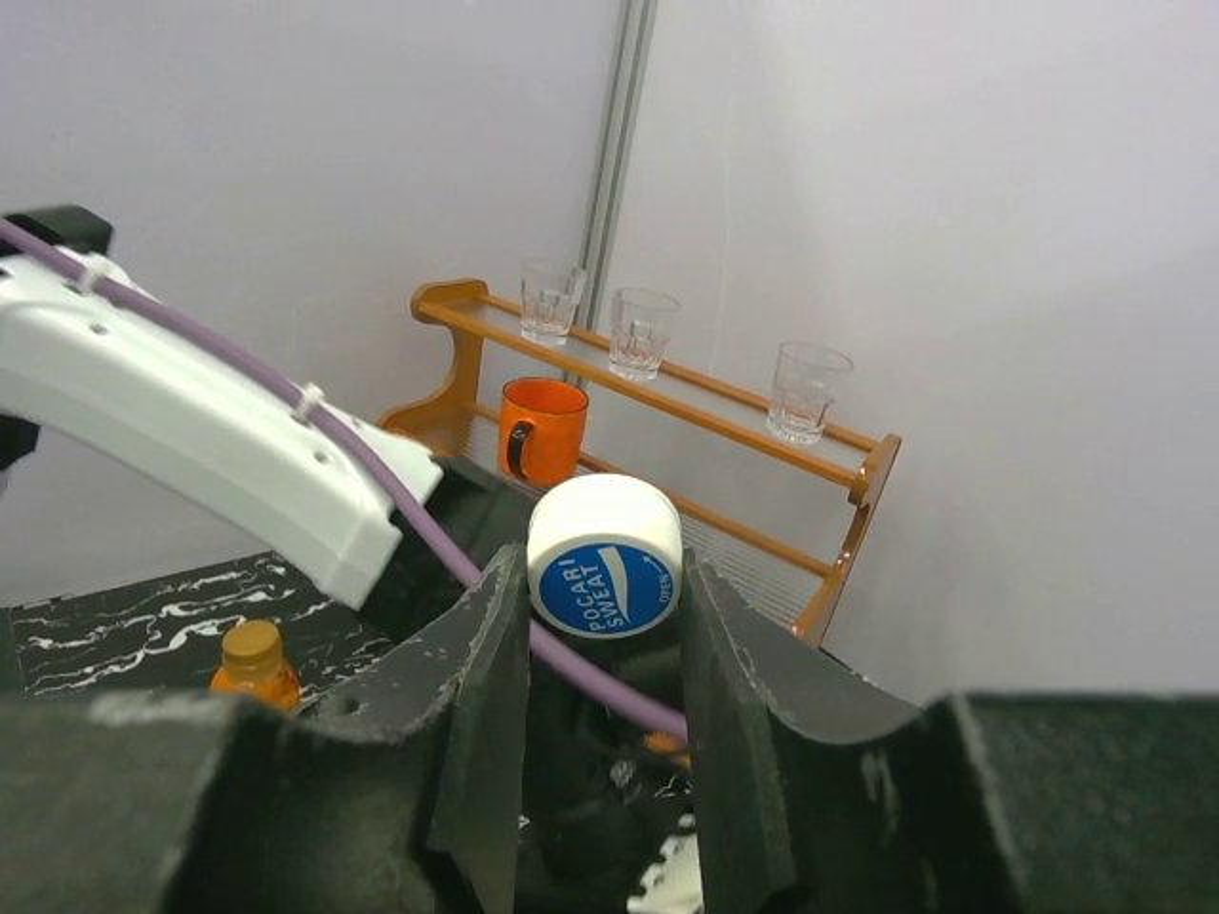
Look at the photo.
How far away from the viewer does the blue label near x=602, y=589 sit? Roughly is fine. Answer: 13 cm
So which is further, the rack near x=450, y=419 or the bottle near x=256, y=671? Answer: the rack
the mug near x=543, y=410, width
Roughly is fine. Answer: 8 cm
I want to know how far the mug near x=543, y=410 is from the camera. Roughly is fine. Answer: 76 cm
